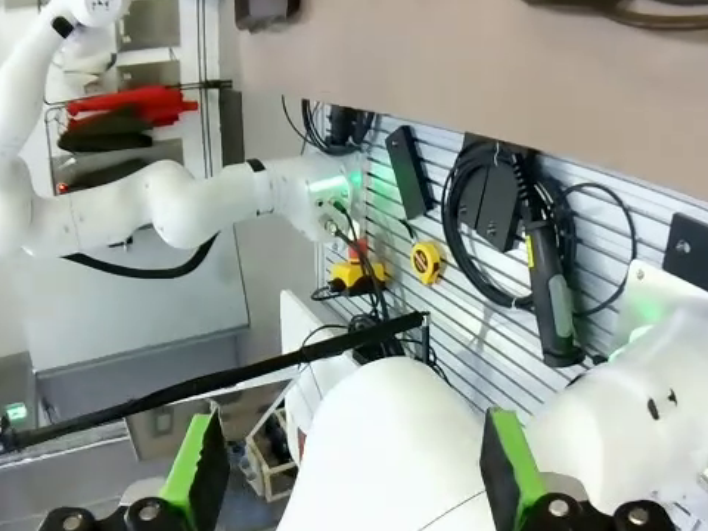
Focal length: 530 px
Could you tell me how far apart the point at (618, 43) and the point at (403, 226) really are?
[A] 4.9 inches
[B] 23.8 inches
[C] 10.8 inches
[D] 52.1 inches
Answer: B
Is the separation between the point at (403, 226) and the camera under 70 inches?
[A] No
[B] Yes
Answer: B
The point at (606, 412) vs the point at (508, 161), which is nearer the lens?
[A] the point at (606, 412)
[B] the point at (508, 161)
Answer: A
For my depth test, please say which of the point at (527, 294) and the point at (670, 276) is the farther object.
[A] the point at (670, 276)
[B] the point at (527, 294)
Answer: B
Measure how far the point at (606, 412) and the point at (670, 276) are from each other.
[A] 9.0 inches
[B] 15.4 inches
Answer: A
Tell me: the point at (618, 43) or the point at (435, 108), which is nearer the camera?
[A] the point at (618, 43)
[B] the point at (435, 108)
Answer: A
